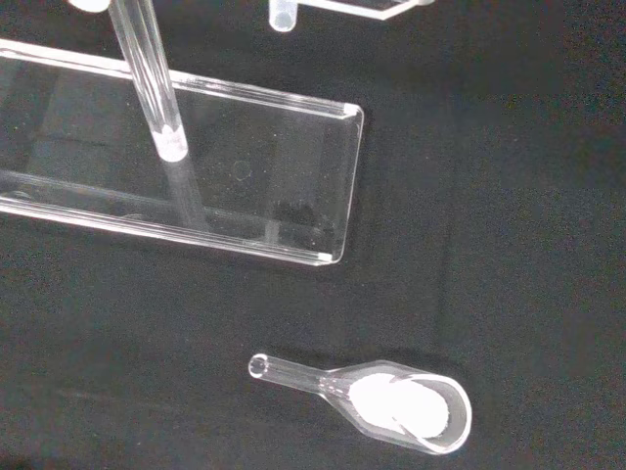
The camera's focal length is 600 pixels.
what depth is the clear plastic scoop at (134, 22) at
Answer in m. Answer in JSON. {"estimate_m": 0.220}
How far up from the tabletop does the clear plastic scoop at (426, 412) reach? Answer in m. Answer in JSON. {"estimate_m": 0.016}
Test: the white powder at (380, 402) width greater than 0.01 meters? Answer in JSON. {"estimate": true}
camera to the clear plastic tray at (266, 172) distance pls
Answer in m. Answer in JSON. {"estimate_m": 0.326}
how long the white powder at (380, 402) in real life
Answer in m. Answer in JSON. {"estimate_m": 0.047}
